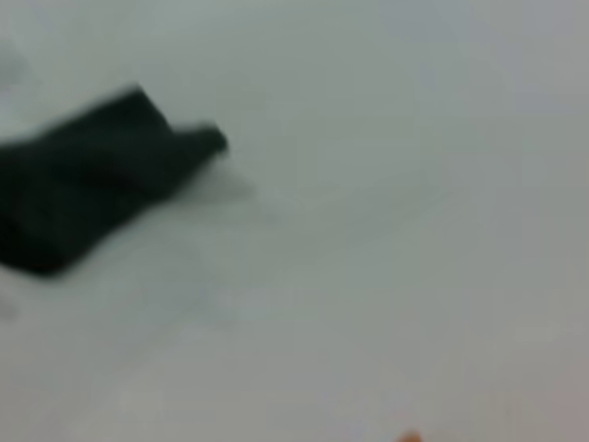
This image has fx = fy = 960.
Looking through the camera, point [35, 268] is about 39.2 centimeters away.
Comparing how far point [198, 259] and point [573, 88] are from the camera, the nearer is point [198, 259].
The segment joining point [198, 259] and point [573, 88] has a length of 20.1 centimeters.
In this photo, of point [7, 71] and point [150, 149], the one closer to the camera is point [150, 149].
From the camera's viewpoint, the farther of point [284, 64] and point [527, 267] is point [284, 64].
